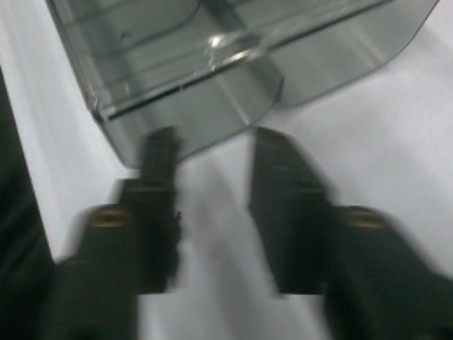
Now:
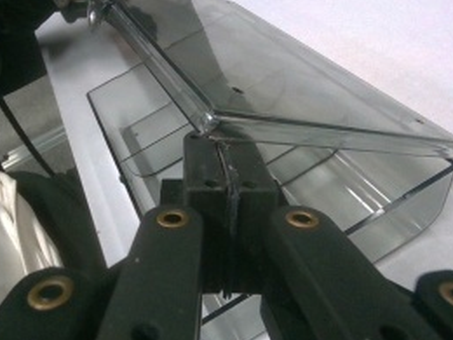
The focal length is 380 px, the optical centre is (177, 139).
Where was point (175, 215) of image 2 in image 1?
on the gripper
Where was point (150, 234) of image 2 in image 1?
on the gripper
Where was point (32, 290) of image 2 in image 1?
on the gripper
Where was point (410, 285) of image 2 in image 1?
[355, 117]
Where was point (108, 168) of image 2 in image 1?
out of view
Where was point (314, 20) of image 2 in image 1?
out of view
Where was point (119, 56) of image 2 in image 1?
out of view
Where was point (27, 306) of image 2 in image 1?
on the gripper
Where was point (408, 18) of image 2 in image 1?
out of view
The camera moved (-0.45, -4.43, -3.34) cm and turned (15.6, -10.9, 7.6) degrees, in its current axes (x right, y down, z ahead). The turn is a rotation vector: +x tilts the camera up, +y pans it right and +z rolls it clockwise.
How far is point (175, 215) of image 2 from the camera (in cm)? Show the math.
Same point in image 1: it moves with the camera, so can't triangulate
Depth by eye: about 7.4 cm
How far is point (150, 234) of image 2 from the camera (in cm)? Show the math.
Same point in image 1: it moves with the camera, so can't triangulate
Depth by eye: about 6.8 cm
